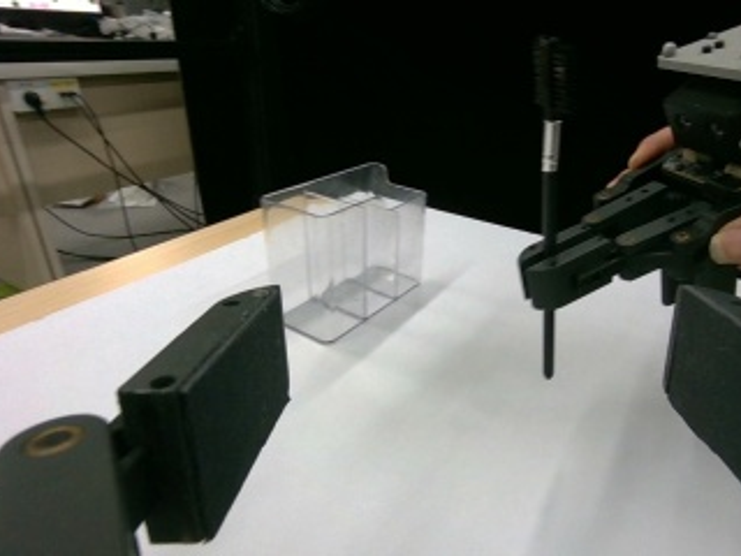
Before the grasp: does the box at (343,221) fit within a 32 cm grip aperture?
Yes
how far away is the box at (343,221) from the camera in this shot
Approximately 0.341 m
